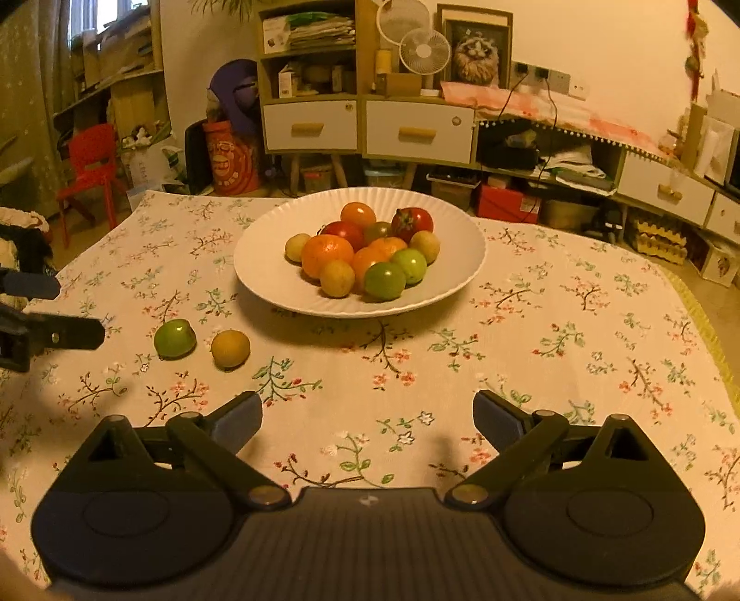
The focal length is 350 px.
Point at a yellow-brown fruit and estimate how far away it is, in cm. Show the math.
Location: (230, 349)
Edges: (230, 329), (230, 371)
Size in the image = 371 - 329 = 42 px
True size ≈ 2.9 cm
Distance from the camera = focal length * true size / size in the image = 350 * 2.9 / 42 = 24.2 cm
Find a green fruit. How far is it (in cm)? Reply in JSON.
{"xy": [175, 339], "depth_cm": 22.7}
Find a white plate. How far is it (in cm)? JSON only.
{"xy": [259, 273], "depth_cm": 26.3}
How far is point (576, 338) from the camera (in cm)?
23.4
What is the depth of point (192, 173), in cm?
128.8
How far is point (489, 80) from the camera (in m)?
1.040
